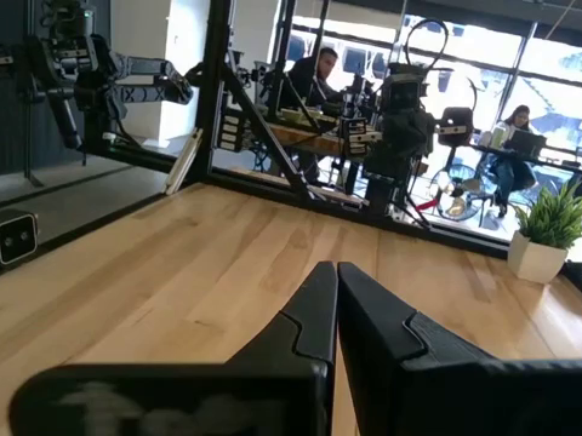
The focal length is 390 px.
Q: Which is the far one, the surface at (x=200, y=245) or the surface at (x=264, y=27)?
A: Comparing the surface at (x=200, y=245) with the surface at (x=264, y=27), the object at greater depth is the surface at (x=264, y=27).
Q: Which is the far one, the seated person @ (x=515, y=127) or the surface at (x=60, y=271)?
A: Comparing the seated person @ (x=515, y=127) with the surface at (x=60, y=271), the object at greater depth is the seated person @ (x=515, y=127).
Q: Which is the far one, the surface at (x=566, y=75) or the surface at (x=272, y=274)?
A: Comparing the surface at (x=566, y=75) with the surface at (x=272, y=274), the object at greater depth is the surface at (x=566, y=75).
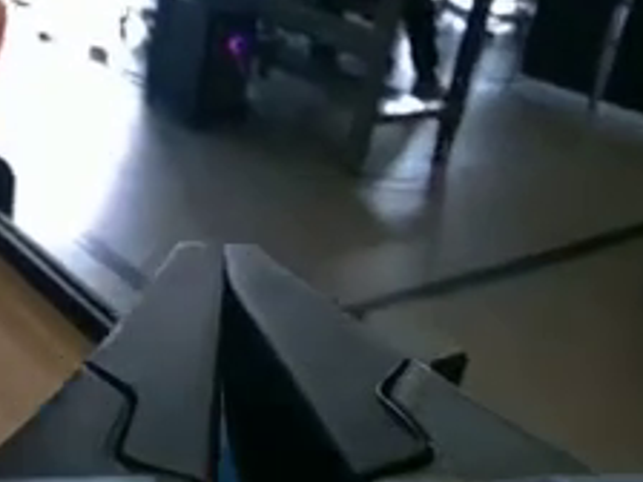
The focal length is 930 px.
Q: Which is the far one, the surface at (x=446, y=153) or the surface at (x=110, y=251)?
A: Comparing the surface at (x=446, y=153) with the surface at (x=110, y=251), the object at greater depth is the surface at (x=446, y=153).
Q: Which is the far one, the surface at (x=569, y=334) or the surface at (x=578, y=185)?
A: Comparing the surface at (x=569, y=334) with the surface at (x=578, y=185), the object at greater depth is the surface at (x=578, y=185).
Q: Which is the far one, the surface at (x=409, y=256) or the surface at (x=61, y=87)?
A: Comparing the surface at (x=409, y=256) with the surface at (x=61, y=87), the object at greater depth is the surface at (x=61, y=87).
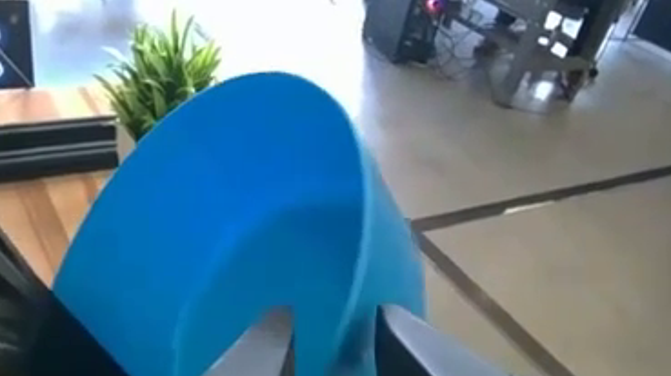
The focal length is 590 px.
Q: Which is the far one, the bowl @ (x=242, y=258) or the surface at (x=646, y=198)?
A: Comparing the bowl @ (x=242, y=258) with the surface at (x=646, y=198), the object at greater depth is the surface at (x=646, y=198).
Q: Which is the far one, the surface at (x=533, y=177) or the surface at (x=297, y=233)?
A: Comparing the surface at (x=533, y=177) with the surface at (x=297, y=233), the object at greater depth is the surface at (x=533, y=177).
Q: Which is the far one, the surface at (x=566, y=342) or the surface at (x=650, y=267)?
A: Comparing the surface at (x=566, y=342) with the surface at (x=650, y=267), the object at greater depth is the surface at (x=650, y=267).
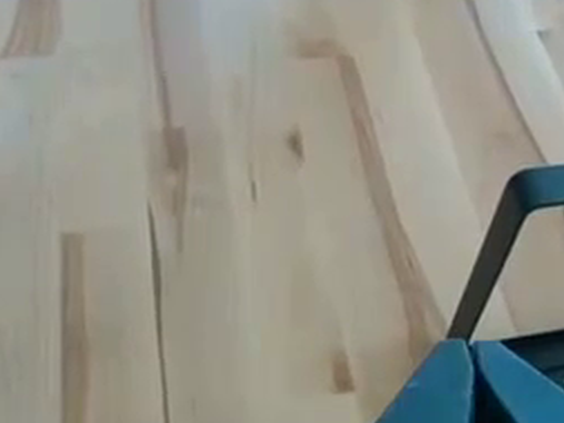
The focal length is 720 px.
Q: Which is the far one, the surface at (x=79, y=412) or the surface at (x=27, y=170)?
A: Comparing the surface at (x=79, y=412) with the surface at (x=27, y=170), the object at greater depth is the surface at (x=27, y=170).
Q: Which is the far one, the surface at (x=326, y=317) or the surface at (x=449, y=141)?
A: Comparing the surface at (x=326, y=317) with the surface at (x=449, y=141), the object at greater depth is the surface at (x=449, y=141).
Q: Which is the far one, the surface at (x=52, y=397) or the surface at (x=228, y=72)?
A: Comparing the surface at (x=52, y=397) with the surface at (x=228, y=72), the object at greater depth is the surface at (x=228, y=72).
